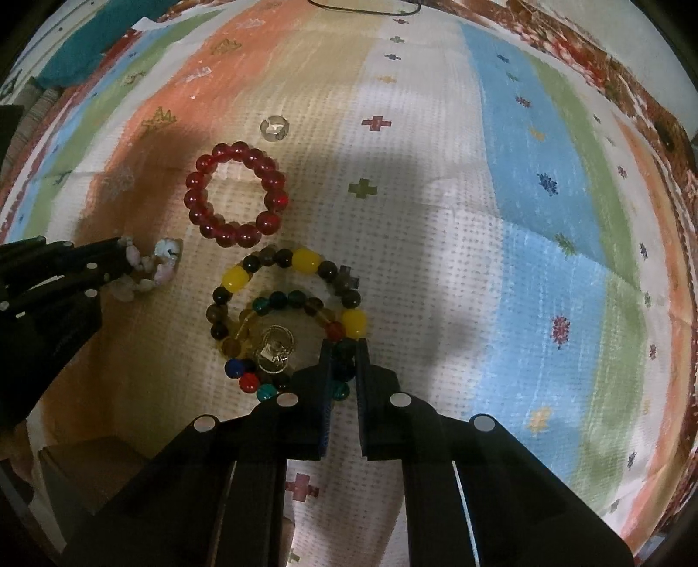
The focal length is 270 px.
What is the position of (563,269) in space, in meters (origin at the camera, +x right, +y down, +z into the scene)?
(0.146, -0.011, 0.138)

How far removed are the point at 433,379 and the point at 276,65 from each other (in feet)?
0.899

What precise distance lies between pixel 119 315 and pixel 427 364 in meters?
0.185

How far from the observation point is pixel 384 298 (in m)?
0.132

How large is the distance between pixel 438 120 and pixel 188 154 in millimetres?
183

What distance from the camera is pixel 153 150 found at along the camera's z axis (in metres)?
0.150

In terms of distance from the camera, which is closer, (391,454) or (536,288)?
(391,454)

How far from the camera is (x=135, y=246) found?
0.439ft

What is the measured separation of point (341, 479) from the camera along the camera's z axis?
110 millimetres

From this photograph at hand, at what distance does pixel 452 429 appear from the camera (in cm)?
6.9

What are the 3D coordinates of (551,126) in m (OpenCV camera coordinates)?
(0.210, -0.164, 0.179)

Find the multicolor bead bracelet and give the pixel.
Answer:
(261, 392)

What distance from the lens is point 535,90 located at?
0.643 ft

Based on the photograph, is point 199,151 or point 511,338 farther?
point 199,151

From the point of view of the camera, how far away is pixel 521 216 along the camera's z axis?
0.477ft

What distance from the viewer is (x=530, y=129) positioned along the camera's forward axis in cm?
17.3

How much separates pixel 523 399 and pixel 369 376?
0.339 ft

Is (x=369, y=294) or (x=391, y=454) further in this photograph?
(x=369, y=294)
